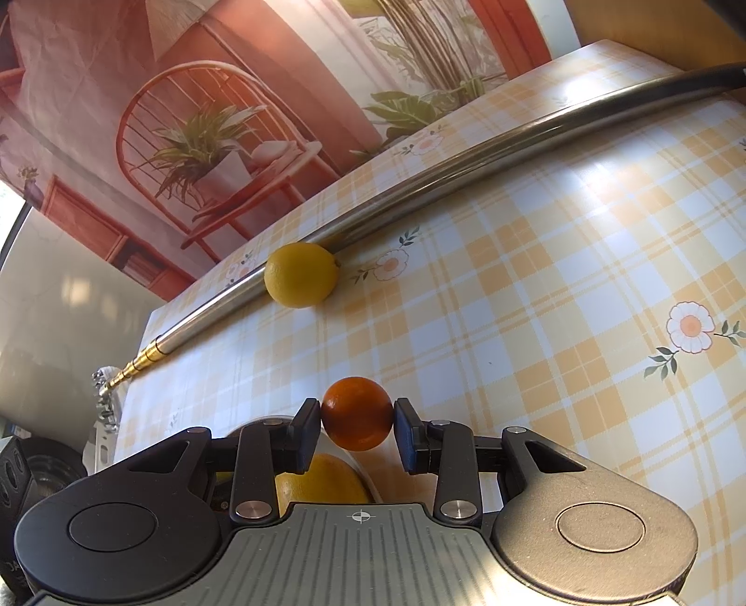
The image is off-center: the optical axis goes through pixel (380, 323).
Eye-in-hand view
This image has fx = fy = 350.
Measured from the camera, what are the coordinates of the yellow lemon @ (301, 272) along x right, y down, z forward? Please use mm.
-43, -41, 265

